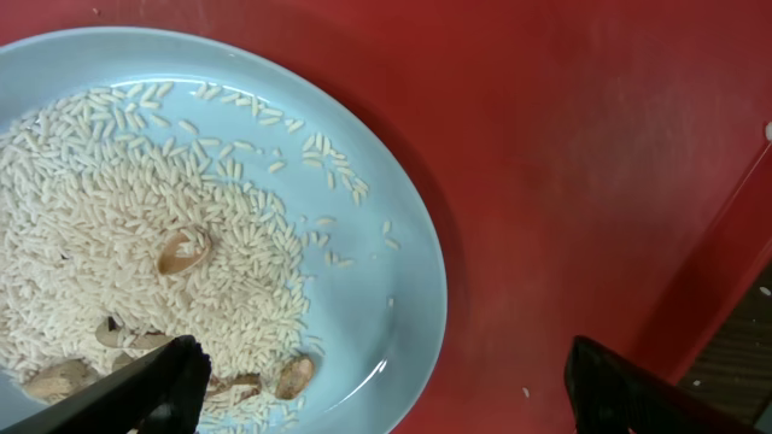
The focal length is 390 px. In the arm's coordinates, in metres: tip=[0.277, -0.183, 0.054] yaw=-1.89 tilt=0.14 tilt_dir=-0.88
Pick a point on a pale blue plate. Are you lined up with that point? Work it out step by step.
Pale blue plate: pixel (381, 338)
Going straight down, the gripper lands at: (374, 258)
Offset right in the picture ≈ 0.003 m
Offset up in the picture ≈ -0.038 m
Picture right, in the arm's axes = (cos(yaw), sin(yaw)) = (cos(-1.89), sin(-1.89)) = (-0.314, -0.949)
Picture up, in the arm's axes = (-sin(yaw), cos(yaw)) = (0.949, -0.314)
Move = offset right · picture right + offset up · picture up = 0.003 · (-0.314, -0.949) + (-0.038) · (0.949, -0.314) = (-0.037, 0.009) m
Goal = tip + move = (0.277, -0.183) + (-0.037, 0.009) = (0.240, -0.174) m
Length of the move = √((-0.037)² + 0.009²) = 0.038 m
Lined up (within 0.02 m)? 0.038 ≥ 0.02, so no
